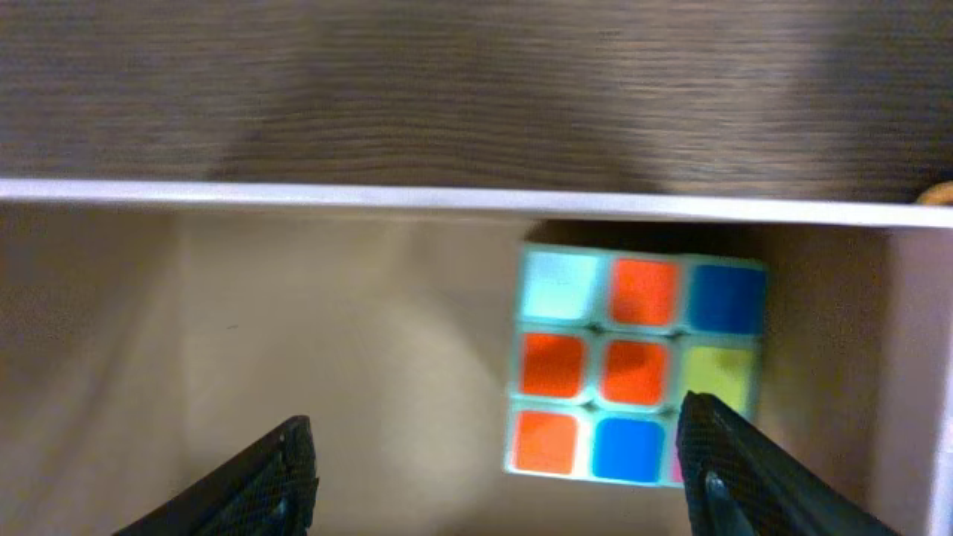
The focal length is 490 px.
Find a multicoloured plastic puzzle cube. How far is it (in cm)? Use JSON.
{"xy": [641, 322], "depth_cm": 11.3}
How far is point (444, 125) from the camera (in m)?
0.169
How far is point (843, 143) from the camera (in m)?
0.160
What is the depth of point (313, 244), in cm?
17.5
